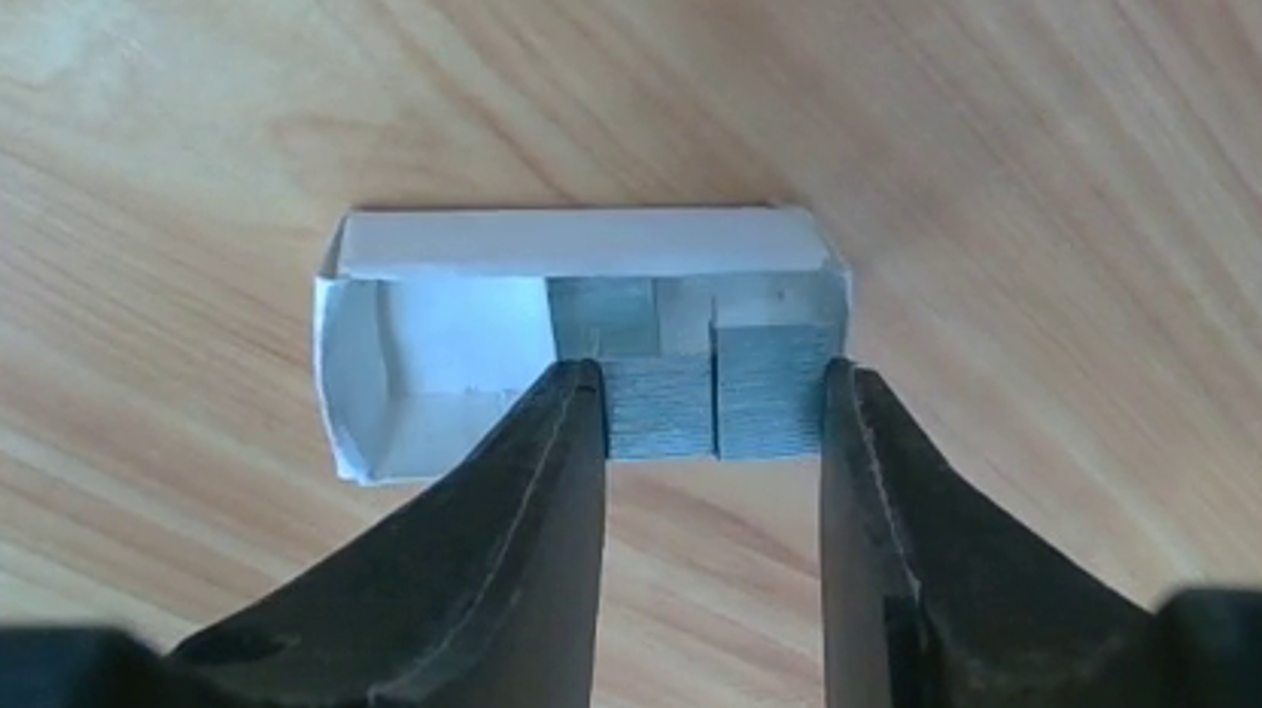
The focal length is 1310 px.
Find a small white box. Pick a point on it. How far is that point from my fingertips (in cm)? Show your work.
Where the fingertips would meet: at (652, 394), depth ≈ 14.9 cm
Small white box: at (445, 332), depth ≈ 15.1 cm
Forward = object depth − fingertip depth = 15.1 − 14.9 = 0.2 cm
Right of the fingertips ≈ -2.4 cm
Down from the fingertips ≈ -0.7 cm
Straight-line distance = √(forward² + right² + down²) = √(0.2² + (-2.4)² + (-0.7)²) = 2.5 cm
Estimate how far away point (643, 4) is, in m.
0.139
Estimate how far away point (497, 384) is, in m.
0.156
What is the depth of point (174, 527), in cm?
17.1
